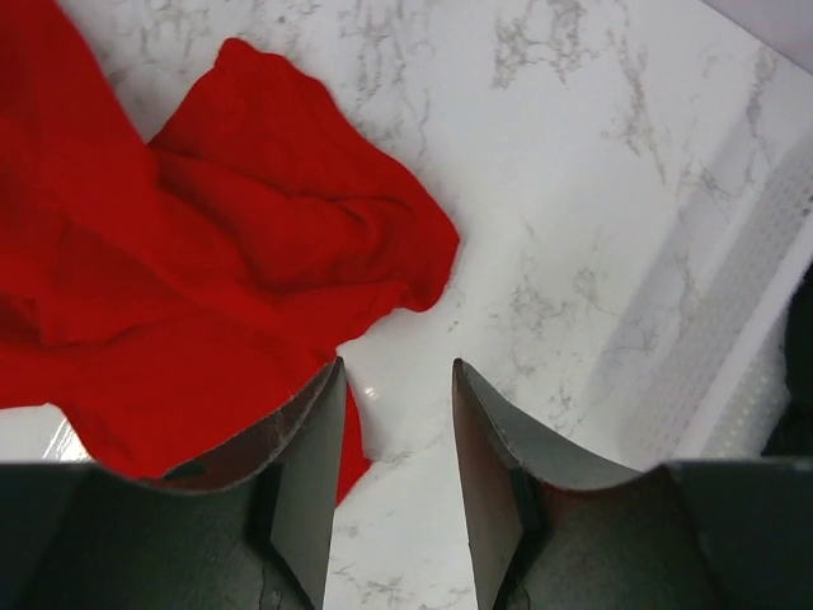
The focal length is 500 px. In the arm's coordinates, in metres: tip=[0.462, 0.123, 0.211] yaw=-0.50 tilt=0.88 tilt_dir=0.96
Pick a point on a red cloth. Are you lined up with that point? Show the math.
Red cloth: at (187, 272)
Where the gripper would land if lowered vertically: (364, 339)
Gap right in the picture: about -0.101 m
Gap up in the picture: about 0.042 m
Picture right, in the arm's axes = (cos(yaw), sin(yaw)) = (cos(-0.50), sin(-0.50)) = (0.878, -0.479)
Picture up, in the arm's axes = (-sin(yaw), cos(yaw)) = (0.479, 0.878)
Move = gap right * picture right + gap up * picture up = -0.101 * (0.878, -0.479) + 0.042 * (0.479, 0.878) = (-0.069, 0.085) m
Goal = tip + move = (0.462, 0.123) + (-0.069, 0.085) = (0.393, 0.208) m
Distance to move = sqrt((-0.069)^2 + 0.085^2) = 0.109 m
Lined up (within 0.02 m)? 0.109 >= 0.02, so no
